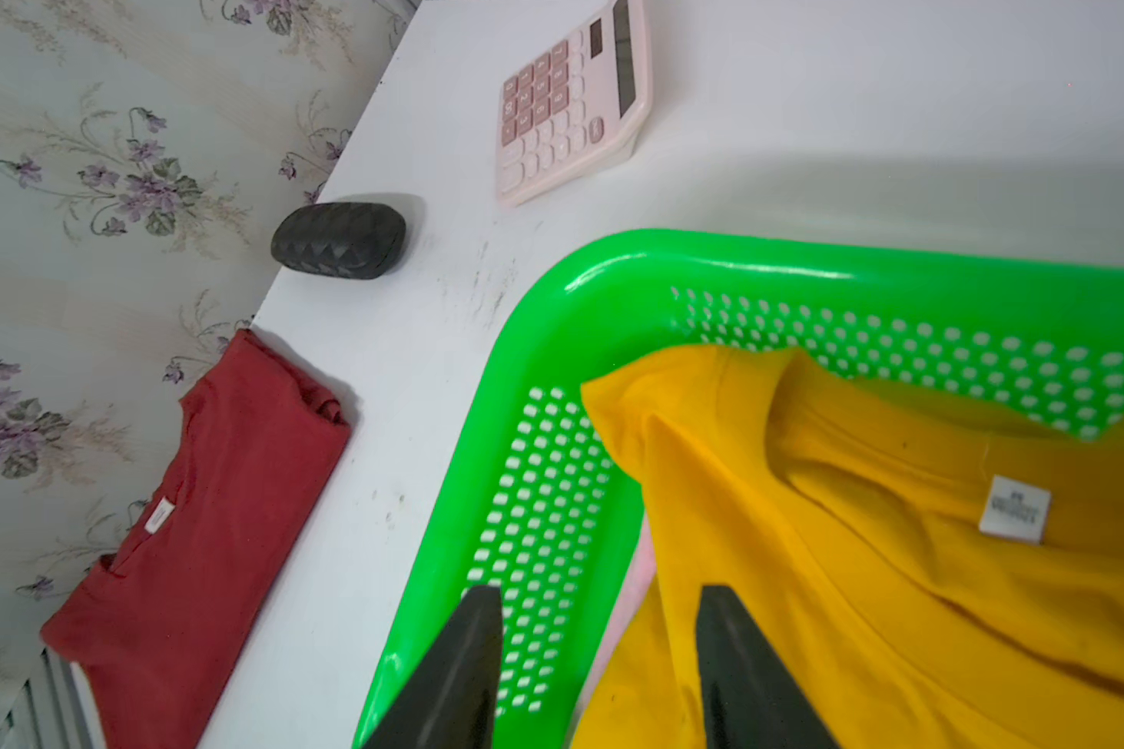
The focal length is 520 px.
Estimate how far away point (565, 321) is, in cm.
22.1
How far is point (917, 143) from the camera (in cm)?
26.2
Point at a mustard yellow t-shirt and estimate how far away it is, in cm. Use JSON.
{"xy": [1114, 651], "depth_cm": 13.3}
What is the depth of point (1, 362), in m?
0.435
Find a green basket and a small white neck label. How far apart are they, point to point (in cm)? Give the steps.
Green basket: at (1057, 341), depth: about 14.6 cm
Small white neck label: at (1016, 507), depth: about 15.0 cm
Gap in the image plane: about 4.6 cm
Depth gap = 15.0 - 14.6 = 0.4 cm
Straight-line distance = sqrt(gap in the image plane^2 + depth gap^2) = sqrt(4.6^2 + 0.4^2) = 4.6 cm
